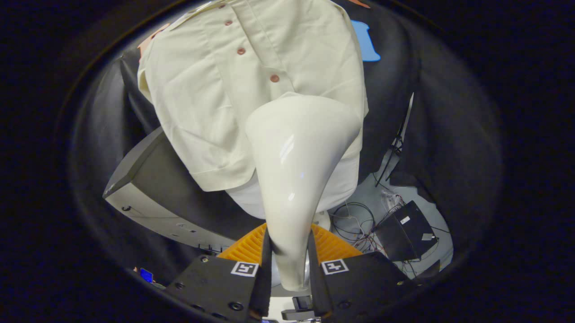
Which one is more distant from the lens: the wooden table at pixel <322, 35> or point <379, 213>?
no wooden table in this image
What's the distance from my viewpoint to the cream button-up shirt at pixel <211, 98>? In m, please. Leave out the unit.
0.179
